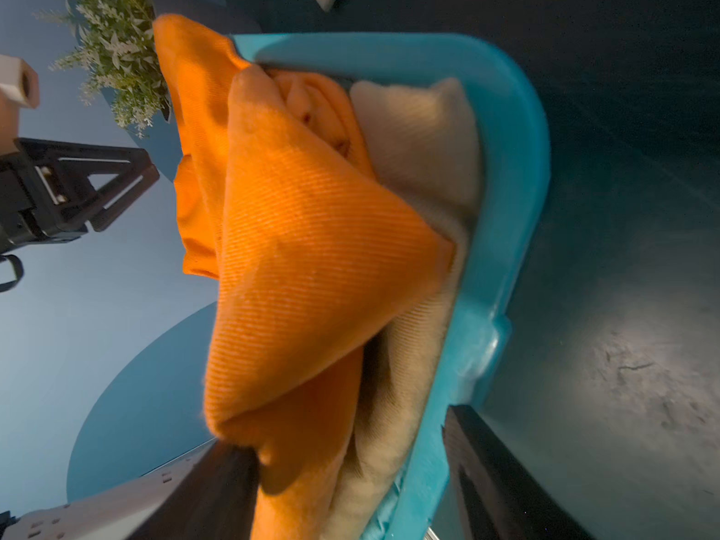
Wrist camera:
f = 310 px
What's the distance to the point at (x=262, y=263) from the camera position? 3.2 inches
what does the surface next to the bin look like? it's a dark, smooth-looking surface with some light reflecting off it.
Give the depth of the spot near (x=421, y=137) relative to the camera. 3.4 inches
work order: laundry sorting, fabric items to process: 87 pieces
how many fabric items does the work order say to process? the work order says 87 pieces.
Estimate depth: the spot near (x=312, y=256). 3.1 inches
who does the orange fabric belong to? i can't tell who owns it just from the photo.
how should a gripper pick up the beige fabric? move whatever is lying over it first, then pinch a loose fold and lift slowly so it doesn't snag.
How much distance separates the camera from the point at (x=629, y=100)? 5.2 inches
